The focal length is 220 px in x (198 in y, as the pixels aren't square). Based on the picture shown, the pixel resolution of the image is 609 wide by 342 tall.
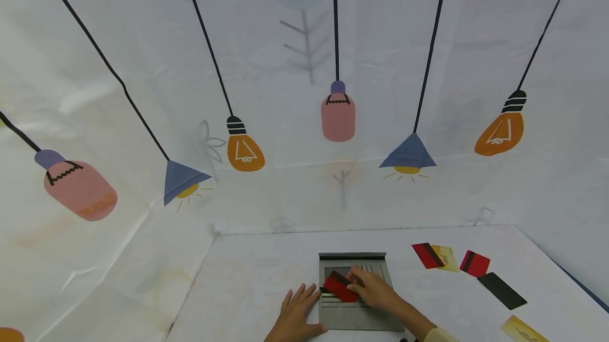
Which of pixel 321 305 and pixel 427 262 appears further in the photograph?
pixel 427 262

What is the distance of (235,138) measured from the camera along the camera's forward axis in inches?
21.43

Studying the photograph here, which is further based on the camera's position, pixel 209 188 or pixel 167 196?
pixel 209 188

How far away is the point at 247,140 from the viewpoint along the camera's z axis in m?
0.54

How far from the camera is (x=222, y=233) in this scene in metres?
0.78

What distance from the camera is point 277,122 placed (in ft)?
1.68

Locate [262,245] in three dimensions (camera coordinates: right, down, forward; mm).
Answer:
(-140, 274, 730)

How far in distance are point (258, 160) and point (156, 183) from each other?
25.0 centimetres

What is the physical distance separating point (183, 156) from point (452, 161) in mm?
686

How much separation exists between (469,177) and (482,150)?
0.09 metres

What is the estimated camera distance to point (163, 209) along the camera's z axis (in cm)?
54.6

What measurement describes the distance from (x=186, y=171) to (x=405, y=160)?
0.58 meters

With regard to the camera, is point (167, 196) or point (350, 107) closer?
point (350, 107)

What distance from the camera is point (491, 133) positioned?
50.7 cm

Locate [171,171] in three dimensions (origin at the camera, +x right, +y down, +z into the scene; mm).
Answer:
(-336, -1, 551)

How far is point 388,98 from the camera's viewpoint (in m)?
0.47

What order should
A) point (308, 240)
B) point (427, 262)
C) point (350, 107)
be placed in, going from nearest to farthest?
1. point (350, 107)
2. point (427, 262)
3. point (308, 240)

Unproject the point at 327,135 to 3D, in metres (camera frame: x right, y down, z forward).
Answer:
(0.056, -0.098, 0.525)

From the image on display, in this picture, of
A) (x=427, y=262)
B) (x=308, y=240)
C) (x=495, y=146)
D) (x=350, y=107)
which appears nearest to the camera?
(x=350, y=107)

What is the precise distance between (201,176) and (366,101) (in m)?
0.49

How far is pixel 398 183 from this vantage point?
608mm

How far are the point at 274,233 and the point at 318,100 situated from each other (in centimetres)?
53.2

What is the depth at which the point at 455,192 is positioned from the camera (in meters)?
0.62
